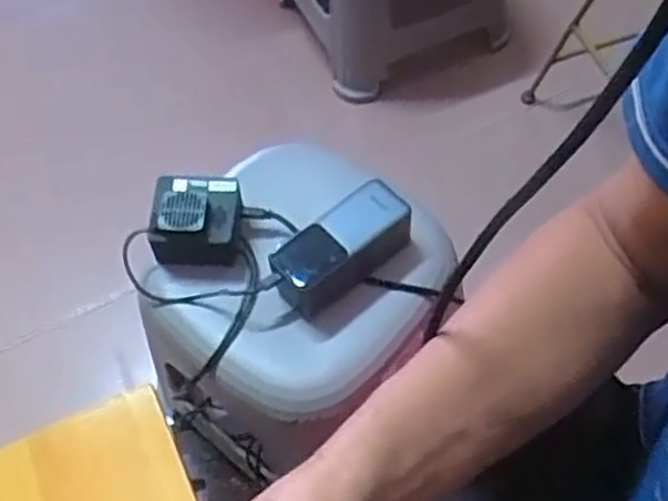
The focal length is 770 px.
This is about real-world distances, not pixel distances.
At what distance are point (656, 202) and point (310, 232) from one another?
0.346 meters

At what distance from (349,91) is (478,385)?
88.8 centimetres

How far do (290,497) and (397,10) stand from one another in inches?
35.80

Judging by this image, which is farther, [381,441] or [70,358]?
[70,358]

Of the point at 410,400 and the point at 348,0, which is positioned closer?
the point at 410,400

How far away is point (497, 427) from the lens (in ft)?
1.228

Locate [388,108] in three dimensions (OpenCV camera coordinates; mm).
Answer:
(82, -216, 1174)

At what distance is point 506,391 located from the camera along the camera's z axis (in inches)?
14.83

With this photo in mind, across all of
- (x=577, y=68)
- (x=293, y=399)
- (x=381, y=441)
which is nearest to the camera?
(x=381, y=441)

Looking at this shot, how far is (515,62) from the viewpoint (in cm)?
129.1

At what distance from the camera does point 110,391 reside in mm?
1050

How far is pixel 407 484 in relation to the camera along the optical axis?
341 millimetres

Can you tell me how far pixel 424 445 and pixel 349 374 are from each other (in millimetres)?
328

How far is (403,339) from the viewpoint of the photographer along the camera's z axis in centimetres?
69.4

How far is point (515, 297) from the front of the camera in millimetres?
387

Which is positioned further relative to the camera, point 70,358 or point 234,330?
point 70,358

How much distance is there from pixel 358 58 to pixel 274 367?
62.0cm

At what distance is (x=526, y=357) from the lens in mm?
383

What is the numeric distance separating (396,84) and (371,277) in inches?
22.59

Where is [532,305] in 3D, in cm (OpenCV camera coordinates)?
(10.0, 2.8, 38.8)

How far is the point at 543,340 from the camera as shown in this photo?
0.387m

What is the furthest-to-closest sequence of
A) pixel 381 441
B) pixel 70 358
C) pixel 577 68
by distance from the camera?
pixel 577 68
pixel 70 358
pixel 381 441

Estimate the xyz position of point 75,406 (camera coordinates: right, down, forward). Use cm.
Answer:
(-35.2, 21.2, 105.6)
